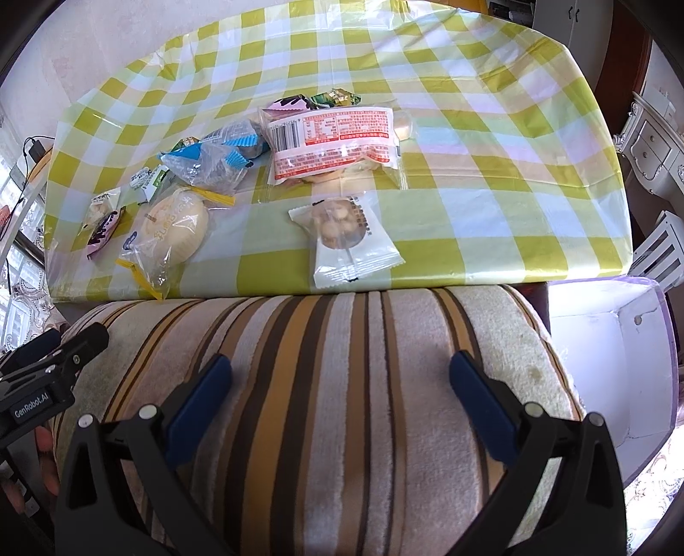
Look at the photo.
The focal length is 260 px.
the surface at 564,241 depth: 18.1 centimetres
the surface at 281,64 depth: 38.1 centimetres
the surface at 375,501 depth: 6.2 centimetres
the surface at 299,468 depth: 7.5 centimetres
